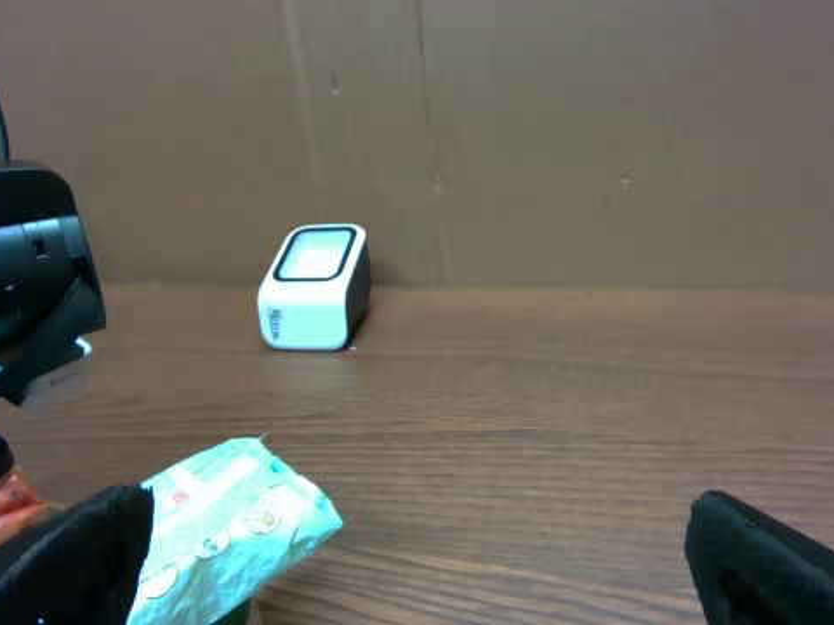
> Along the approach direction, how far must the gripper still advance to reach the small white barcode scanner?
41.1cm
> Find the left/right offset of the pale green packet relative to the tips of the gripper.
6.6cm left
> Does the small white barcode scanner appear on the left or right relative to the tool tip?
left
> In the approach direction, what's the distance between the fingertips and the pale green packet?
8.6cm
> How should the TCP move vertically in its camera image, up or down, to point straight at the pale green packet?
down
